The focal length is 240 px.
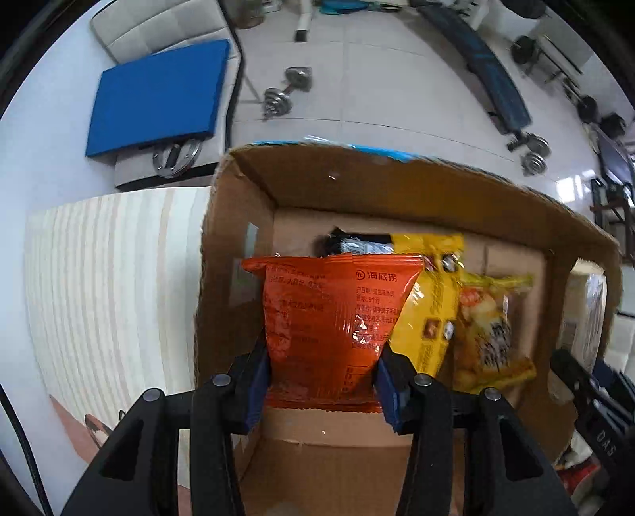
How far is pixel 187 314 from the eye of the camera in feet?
0.708

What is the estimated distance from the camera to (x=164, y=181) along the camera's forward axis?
510mm

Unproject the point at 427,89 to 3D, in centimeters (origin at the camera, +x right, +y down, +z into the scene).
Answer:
(50.6, -84.7, 83.7)

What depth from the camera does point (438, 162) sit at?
0.092 m

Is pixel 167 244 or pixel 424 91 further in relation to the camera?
pixel 424 91

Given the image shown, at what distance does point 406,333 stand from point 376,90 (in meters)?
1.096

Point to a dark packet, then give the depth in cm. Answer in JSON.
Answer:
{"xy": [353, 244], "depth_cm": 16.7}

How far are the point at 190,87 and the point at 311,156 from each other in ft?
1.843

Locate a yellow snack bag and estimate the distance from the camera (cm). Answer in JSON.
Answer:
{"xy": [492, 325], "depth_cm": 15.2}

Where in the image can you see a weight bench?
(484, 67)

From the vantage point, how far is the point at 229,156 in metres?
0.100

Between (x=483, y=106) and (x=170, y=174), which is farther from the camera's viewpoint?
(x=483, y=106)

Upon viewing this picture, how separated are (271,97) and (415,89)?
654 millimetres

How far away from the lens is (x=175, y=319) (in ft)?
0.711

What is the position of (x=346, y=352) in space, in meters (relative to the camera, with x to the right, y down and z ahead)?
(0.010, 0.033, 0.092)

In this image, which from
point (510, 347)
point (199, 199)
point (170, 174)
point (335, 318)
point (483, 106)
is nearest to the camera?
point (335, 318)

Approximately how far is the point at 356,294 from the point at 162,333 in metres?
0.232

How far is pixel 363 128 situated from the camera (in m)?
0.840

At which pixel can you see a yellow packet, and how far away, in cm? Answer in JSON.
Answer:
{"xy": [431, 309], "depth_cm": 16.1}

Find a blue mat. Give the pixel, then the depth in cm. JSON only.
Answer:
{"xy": [159, 99], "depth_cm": 38.2}

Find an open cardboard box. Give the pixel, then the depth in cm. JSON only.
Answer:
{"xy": [302, 166], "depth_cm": 11.3}

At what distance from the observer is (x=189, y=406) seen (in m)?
0.063

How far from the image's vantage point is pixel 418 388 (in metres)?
0.070
